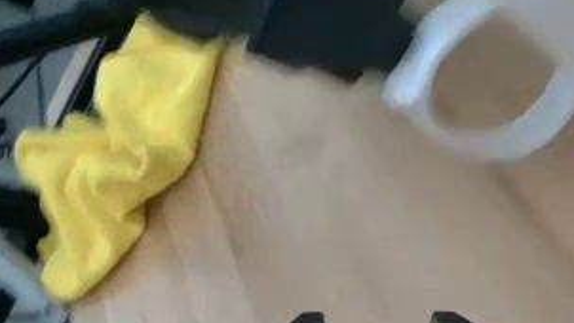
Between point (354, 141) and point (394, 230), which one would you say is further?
point (354, 141)

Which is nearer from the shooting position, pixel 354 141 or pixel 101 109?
pixel 354 141

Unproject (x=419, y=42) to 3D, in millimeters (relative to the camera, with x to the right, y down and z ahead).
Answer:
(33, -29, 156)

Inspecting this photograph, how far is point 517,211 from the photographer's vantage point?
0.680ft

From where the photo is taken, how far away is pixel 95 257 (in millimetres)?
445

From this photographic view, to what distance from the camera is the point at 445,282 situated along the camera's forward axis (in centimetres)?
22.2

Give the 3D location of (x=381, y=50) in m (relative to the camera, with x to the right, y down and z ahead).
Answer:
(0.025, -0.029, 0.163)

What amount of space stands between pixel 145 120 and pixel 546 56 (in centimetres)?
27.5

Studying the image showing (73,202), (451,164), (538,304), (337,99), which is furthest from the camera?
(73,202)

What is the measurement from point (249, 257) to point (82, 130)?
0.21 m

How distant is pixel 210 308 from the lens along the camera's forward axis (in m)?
0.34

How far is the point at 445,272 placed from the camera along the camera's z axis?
8.78 inches

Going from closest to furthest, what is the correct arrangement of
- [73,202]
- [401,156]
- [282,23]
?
[282,23] < [401,156] < [73,202]

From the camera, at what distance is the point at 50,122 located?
655 mm

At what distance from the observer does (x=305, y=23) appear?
16.7 cm

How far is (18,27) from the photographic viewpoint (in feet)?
1.58

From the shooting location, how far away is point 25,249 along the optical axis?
1.829ft

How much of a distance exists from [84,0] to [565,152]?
0.40m

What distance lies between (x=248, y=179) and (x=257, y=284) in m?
0.06

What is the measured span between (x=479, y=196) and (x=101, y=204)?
10.77 inches

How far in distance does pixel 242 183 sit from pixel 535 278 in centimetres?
19.3

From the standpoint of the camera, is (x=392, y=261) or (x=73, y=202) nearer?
(x=392, y=261)

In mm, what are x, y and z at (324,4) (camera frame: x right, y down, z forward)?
(10, -40, 165)
